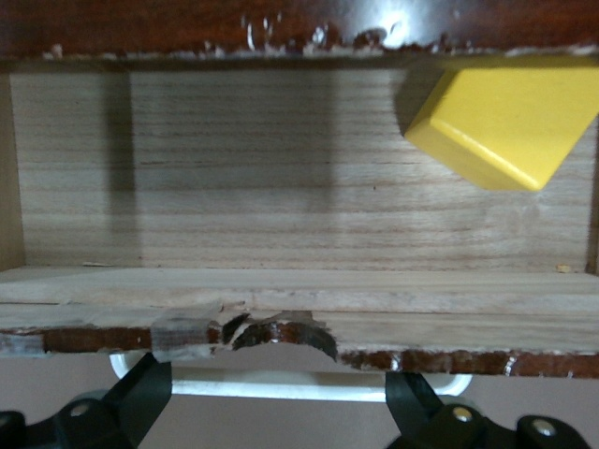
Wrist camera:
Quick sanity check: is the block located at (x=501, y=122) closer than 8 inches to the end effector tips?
Yes.
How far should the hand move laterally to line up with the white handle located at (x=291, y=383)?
0.2 inches to the right.
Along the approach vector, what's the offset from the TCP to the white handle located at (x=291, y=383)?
0.4 inches.
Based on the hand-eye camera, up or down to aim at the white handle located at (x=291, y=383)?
Down.
